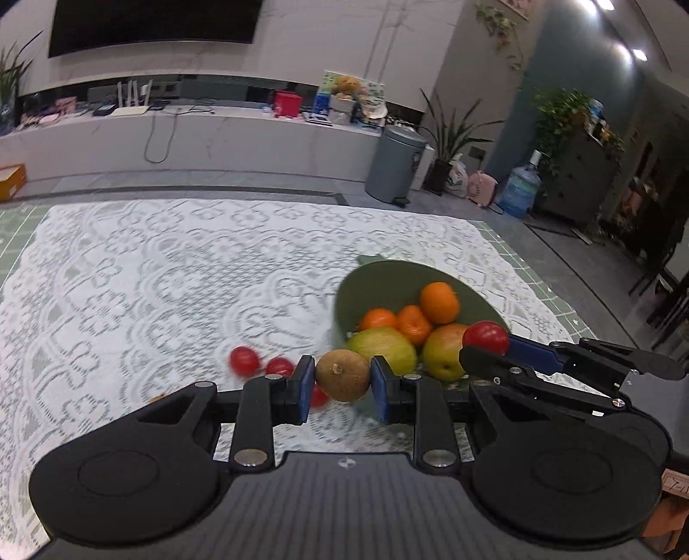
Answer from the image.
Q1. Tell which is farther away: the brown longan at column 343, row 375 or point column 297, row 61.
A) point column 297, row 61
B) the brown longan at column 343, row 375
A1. A) point column 297, row 61

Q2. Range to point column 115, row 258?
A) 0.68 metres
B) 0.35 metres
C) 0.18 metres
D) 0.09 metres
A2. B) 0.35 metres

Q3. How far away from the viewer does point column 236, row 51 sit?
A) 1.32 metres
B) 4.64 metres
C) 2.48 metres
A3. A) 1.32 metres

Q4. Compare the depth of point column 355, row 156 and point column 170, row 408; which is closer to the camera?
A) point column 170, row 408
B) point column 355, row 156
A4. A) point column 170, row 408

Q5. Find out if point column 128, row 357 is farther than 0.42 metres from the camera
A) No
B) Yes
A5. A) No

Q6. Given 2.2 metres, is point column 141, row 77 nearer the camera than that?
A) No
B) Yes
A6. B) Yes

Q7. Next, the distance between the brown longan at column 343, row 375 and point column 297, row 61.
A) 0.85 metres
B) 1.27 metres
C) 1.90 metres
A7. C) 1.90 metres

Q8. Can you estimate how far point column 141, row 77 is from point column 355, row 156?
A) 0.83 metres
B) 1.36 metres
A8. B) 1.36 metres

